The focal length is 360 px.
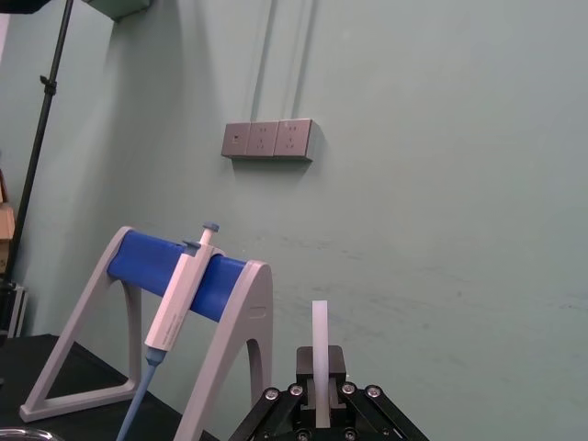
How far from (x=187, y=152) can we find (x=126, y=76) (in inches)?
20.79

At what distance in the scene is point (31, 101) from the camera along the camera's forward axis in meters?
1.81

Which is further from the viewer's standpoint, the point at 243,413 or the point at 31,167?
the point at 31,167

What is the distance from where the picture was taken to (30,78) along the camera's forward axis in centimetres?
185.2

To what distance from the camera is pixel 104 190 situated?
1.31 meters

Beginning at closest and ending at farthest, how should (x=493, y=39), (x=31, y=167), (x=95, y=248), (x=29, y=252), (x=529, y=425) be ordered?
(x=529, y=425)
(x=493, y=39)
(x=31, y=167)
(x=95, y=248)
(x=29, y=252)

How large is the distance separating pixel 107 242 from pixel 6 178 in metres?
1.08

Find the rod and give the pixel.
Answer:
(320, 331)

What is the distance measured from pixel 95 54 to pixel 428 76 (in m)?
1.43

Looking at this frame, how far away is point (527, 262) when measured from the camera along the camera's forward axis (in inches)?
22.70

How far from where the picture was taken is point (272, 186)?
883 mm

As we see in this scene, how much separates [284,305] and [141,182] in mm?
693

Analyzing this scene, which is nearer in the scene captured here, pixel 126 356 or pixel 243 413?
pixel 243 413

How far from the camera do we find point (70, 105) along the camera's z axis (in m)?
1.57

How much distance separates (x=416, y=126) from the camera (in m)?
0.71

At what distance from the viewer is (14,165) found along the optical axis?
6.003 feet

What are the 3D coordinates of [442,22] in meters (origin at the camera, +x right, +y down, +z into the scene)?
(0.285, -0.402, 0.707)

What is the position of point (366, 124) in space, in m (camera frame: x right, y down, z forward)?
(0.145, -0.216, 0.767)
